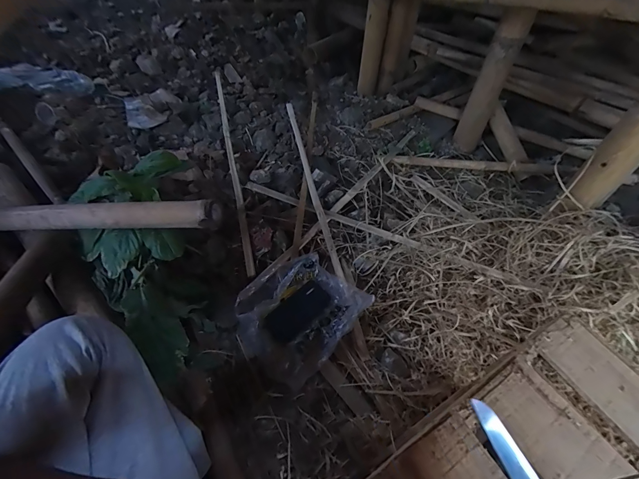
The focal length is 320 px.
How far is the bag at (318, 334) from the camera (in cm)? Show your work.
Edge pixels: (318, 255), (243, 351)
Actual size ≈ 28.9 cm
Apparent size = sqrt((318 - 243)^2 + (351 - 255)^2) = 122 px
Distance = focal length * actual size / apparent size = 320 * 28.9 / 122 = 75.8 cm
